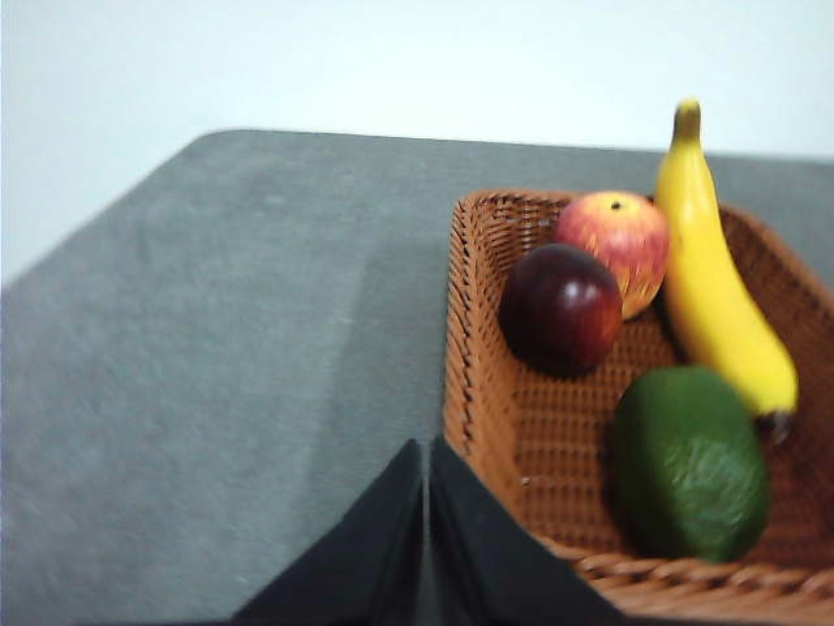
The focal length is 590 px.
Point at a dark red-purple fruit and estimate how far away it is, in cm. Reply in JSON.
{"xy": [559, 311], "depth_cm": 29.4}
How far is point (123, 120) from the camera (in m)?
0.69
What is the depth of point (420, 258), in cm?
44.2
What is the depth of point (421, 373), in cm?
32.7
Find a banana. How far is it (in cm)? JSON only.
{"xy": [717, 282], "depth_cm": 32.4}
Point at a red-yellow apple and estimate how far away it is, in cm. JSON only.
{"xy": [617, 243], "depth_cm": 32.8}
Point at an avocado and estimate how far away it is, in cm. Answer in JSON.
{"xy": [688, 462], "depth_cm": 21.1}
